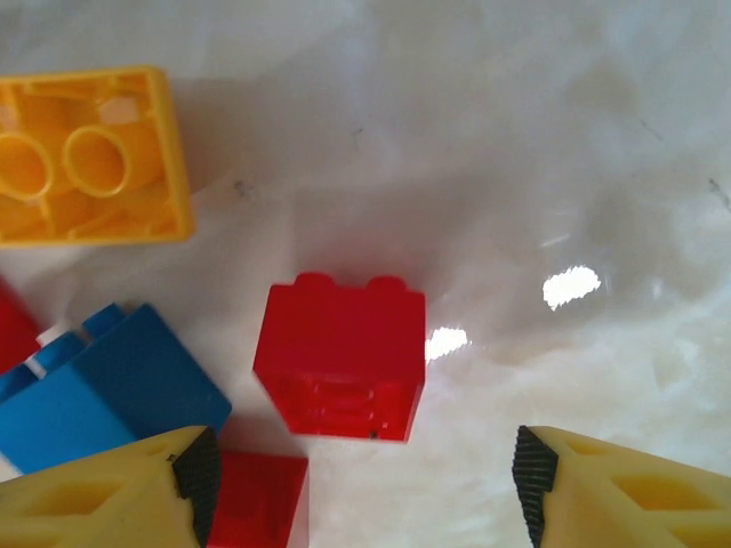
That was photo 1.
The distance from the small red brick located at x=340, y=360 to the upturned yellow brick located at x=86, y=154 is 6.2 cm.
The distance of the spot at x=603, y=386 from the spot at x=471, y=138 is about 7.4 cm.
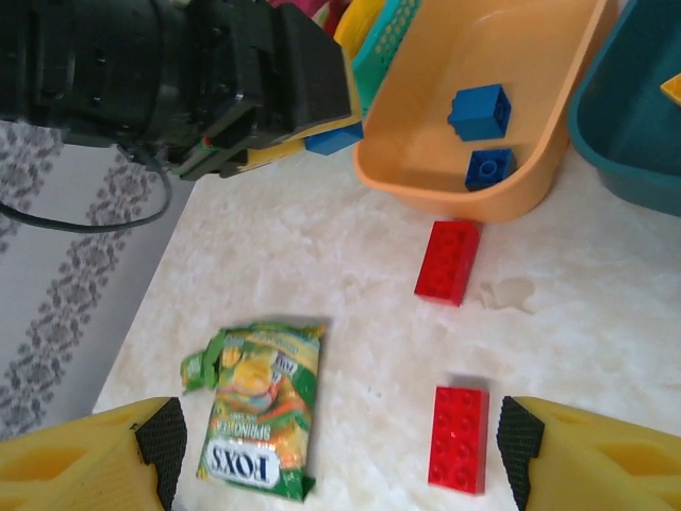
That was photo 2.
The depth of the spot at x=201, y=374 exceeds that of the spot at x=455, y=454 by 17.5 cm.
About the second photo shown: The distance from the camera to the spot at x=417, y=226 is 37.8 cm.
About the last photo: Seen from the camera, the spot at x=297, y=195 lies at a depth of 49.8 cm.
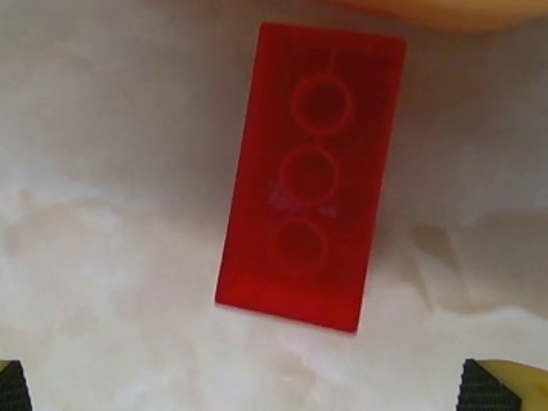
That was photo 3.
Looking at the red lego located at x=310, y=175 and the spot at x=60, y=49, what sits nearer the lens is the red lego located at x=310, y=175.
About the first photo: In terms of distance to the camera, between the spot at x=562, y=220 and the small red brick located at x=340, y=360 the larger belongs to the spot at x=562, y=220.
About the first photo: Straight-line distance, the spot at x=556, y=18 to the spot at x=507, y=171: 3.1 cm.
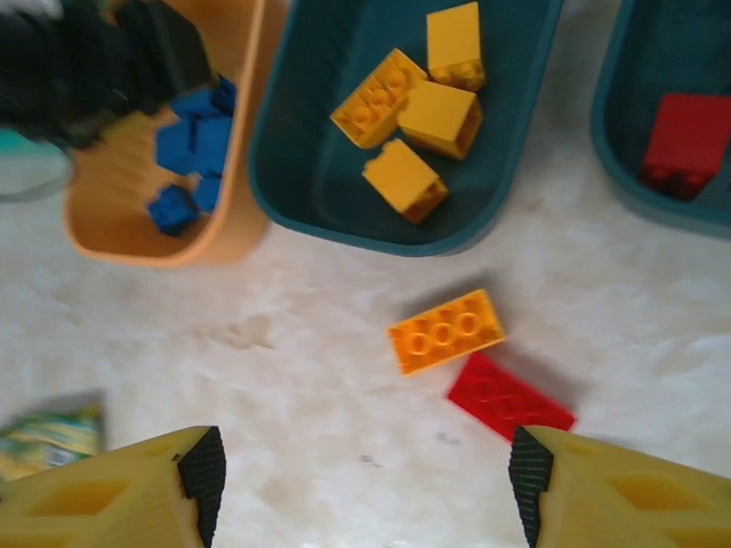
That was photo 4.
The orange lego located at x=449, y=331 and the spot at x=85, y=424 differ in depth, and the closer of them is the orange lego located at x=449, y=331.
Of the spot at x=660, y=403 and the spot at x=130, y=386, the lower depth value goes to the spot at x=660, y=403.
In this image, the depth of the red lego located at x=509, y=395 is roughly 24.5 cm.
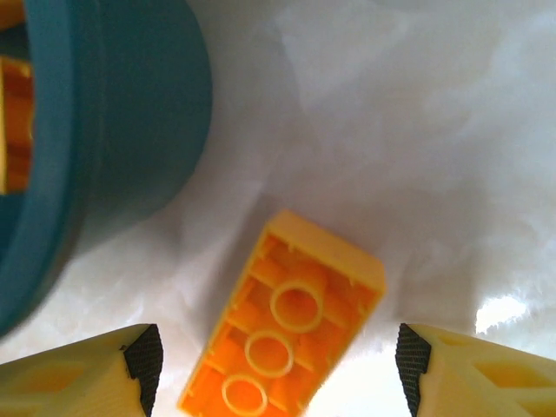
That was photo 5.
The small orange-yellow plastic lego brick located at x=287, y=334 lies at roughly 8.7 cm from the camera.
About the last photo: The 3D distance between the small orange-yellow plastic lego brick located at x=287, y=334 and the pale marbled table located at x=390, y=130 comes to 6.0 cm.
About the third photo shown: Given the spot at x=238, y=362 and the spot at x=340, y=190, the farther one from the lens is the spot at x=238, y=362.
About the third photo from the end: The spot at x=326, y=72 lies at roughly 13.0 cm from the camera.
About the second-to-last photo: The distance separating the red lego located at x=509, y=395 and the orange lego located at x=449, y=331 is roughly 4.9 cm.
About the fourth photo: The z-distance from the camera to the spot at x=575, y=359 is 25.5 cm.
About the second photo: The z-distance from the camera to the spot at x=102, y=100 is 14.8 cm.
